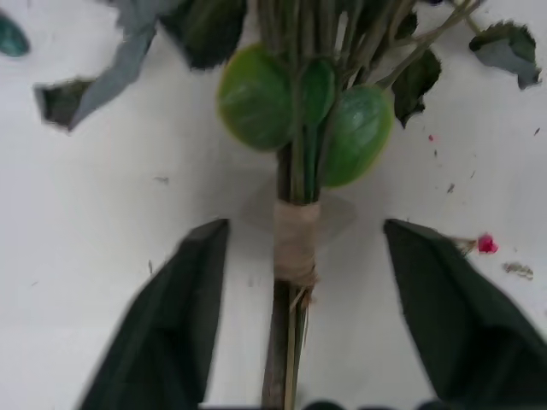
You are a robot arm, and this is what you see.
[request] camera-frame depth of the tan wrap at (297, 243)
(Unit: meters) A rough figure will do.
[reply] 0.09
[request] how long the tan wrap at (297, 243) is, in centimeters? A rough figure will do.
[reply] 2
